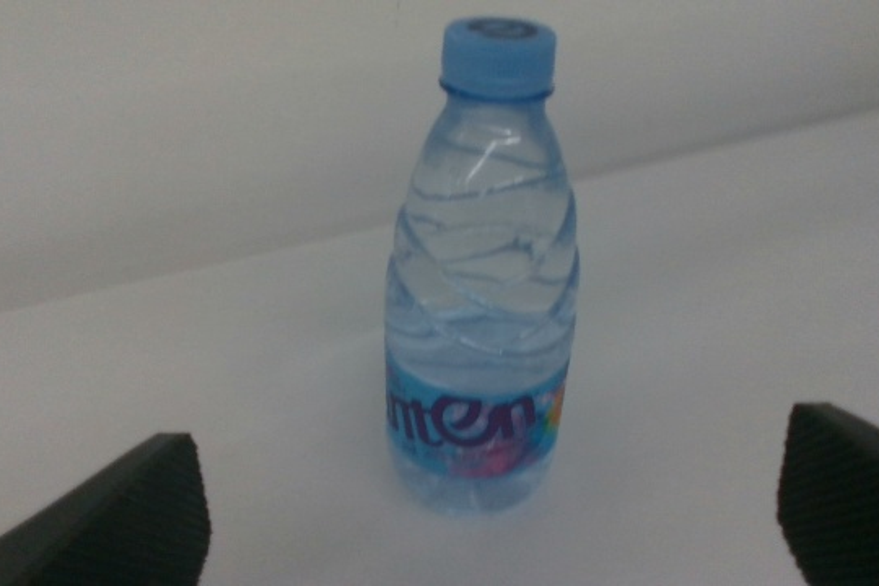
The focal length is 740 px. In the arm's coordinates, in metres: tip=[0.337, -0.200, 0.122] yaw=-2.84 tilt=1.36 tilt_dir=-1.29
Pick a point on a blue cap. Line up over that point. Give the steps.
Blue cap: pixel (498, 48)
Spot straight below the gripper: below the image
Gap right in the image: about 0.005 m
Gap up in the image: about 0.114 m
Image right, in the arm's axes = (cos(yaw), sin(yaw)) = (cos(-2.84), sin(-2.84)) = (-0.955, -0.297)
Image up, in the arm's axes = (-sin(yaw), cos(yaw)) = (0.297, -0.955)
Move = gap right * image right + gap up * image up = 0.005 * (-0.955, -0.297) + 0.114 * (0.297, -0.955) = (0.029, -0.110) m
Target = tip + move = (0.337, -0.200) + (0.029, -0.110) = (0.366, -0.310) m
Distance to move = sqrt(0.029^2 + (-0.110)^2) = 0.114 m
Lined up already (within 0.02 m)? 0.114 >= 0.02, so no
